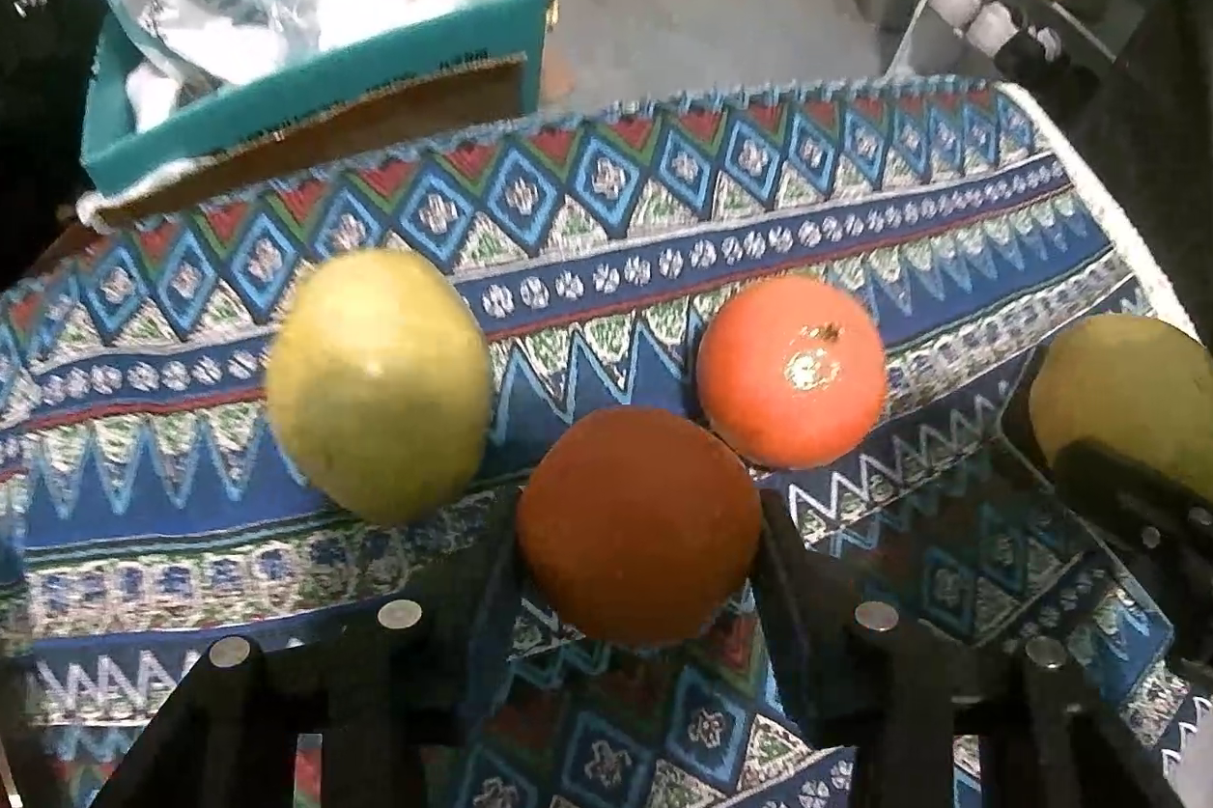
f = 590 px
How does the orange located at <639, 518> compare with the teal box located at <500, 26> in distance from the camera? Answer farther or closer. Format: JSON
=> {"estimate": "closer"}
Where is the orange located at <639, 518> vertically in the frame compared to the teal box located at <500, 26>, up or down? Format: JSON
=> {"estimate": "down"}
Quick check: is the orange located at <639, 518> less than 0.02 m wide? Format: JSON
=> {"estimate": false}
